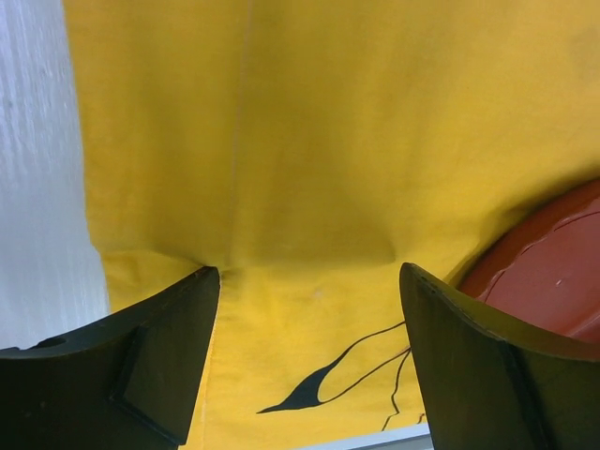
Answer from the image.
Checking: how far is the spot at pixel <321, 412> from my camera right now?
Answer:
23.5 cm
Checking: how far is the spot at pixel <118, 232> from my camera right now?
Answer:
12.3 cm
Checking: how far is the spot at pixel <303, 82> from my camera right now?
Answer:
11.0 cm
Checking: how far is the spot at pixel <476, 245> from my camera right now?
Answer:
17.4 cm
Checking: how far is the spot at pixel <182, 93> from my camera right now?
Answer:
10.3 cm
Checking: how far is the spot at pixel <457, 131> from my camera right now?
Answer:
13.7 cm
